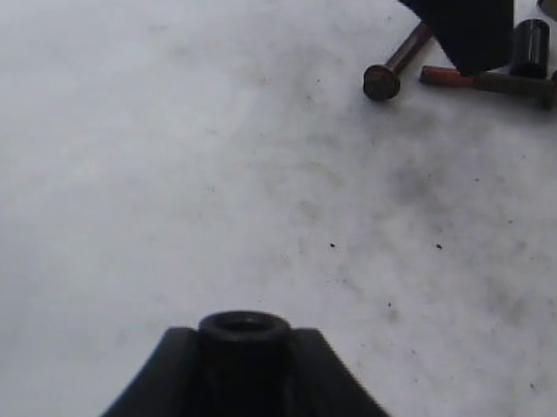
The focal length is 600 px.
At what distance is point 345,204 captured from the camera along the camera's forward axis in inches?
11.51

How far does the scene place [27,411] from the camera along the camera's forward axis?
241 millimetres

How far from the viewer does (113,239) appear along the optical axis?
0.281 meters

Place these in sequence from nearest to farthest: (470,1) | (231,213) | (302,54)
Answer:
(470,1) → (231,213) → (302,54)

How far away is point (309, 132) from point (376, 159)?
0.123ft

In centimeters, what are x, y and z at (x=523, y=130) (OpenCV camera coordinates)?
(12.4, -4.0, 31.5)

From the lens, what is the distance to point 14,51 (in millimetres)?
342

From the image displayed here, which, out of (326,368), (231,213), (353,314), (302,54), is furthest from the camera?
(302,54)

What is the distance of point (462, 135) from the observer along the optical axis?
1.028ft

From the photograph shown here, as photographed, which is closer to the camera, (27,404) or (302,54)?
(27,404)

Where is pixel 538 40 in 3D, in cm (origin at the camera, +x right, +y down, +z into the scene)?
(13.5, -8.8, 32.4)

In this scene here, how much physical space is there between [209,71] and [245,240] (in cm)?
10.9

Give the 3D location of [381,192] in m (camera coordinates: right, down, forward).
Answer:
(0.050, -0.008, 0.296)

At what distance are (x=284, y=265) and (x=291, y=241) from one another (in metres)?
0.013

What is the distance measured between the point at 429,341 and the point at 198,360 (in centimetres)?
17.4

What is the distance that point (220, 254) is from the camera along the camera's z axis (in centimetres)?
27.8

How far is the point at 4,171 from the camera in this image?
300mm

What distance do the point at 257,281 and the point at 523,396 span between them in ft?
0.384

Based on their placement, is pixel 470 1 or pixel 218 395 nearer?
pixel 218 395

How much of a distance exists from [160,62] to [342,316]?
17.7cm

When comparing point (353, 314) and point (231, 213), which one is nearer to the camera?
point (353, 314)

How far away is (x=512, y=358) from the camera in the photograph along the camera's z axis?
0.255 m

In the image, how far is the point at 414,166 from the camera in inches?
11.95
